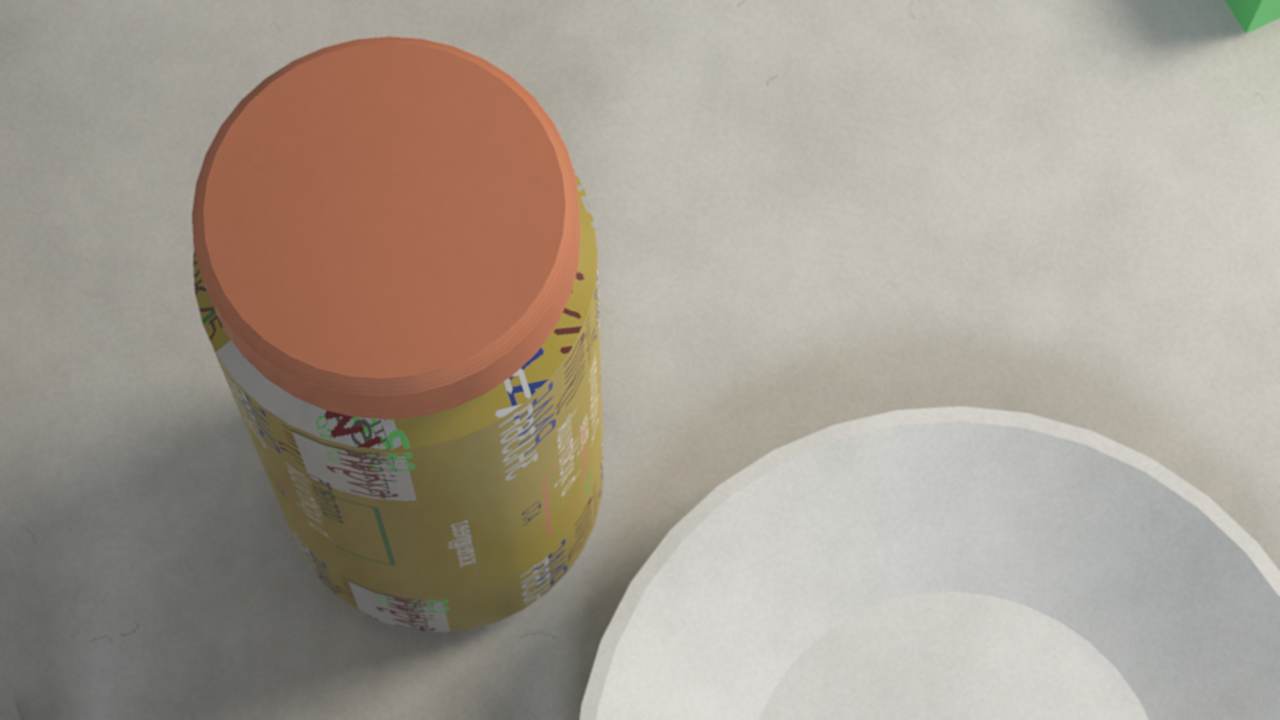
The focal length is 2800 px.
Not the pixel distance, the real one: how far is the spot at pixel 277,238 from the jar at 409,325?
About 0.9 inches, straight-line.

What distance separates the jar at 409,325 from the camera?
15.9 inches, roughly.

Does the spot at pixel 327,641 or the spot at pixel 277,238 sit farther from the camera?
I think the spot at pixel 327,641.

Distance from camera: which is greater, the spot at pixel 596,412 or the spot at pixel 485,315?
It would be the spot at pixel 596,412.

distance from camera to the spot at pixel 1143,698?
Somewhere near 20.8 inches.

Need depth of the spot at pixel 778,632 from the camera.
Roughly 20.9 inches from the viewpoint.

